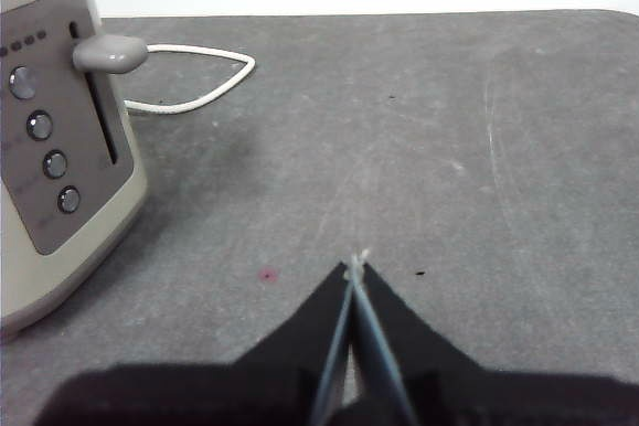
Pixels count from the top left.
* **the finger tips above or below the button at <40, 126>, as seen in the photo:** below
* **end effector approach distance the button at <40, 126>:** 10.7 cm
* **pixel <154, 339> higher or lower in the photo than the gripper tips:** lower
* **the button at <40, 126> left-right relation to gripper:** left
